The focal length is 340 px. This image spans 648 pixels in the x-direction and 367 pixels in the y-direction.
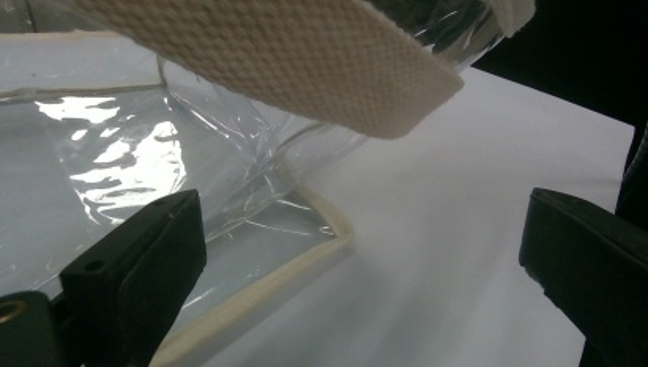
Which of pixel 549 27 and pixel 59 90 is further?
pixel 549 27

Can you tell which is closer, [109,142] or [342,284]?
[342,284]

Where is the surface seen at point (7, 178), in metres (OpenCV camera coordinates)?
(-0.173, -0.003, 0.187)

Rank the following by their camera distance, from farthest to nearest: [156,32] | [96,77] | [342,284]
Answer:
[96,77] → [342,284] → [156,32]

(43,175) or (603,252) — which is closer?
(603,252)

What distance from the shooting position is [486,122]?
0.389 meters

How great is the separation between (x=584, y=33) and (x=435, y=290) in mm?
645

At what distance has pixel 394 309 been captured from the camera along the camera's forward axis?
0.547 ft

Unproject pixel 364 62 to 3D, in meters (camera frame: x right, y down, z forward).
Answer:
(0.008, -0.024, 0.066)

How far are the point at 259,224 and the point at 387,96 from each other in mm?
131

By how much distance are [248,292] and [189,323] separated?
26 mm

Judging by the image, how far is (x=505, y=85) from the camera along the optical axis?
53.1 centimetres

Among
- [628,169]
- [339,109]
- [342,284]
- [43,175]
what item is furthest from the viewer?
[628,169]

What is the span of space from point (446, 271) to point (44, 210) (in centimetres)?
21.6

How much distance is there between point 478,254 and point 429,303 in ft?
0.190

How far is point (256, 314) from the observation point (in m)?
0.148

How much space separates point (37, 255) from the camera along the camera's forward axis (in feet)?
0.503

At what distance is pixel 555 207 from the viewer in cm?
7.9

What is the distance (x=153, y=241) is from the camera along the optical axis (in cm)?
6.8

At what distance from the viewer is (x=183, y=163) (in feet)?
0.745

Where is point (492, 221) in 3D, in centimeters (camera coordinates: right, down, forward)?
(11.9, 2.7, 24.1)

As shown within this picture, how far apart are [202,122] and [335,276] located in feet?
0.558

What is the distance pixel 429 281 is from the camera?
18.6 cm
